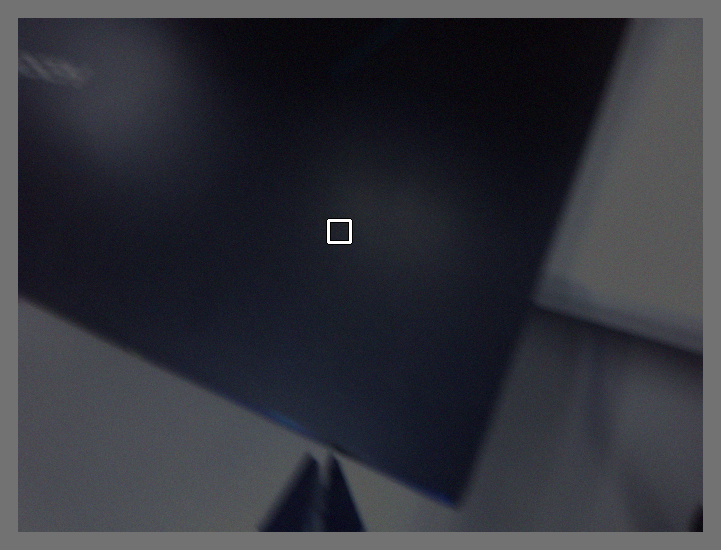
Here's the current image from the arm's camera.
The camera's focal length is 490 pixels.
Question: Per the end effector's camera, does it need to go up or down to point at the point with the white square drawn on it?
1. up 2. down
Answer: 1

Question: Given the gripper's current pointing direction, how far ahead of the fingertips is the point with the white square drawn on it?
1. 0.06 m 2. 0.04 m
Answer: 2

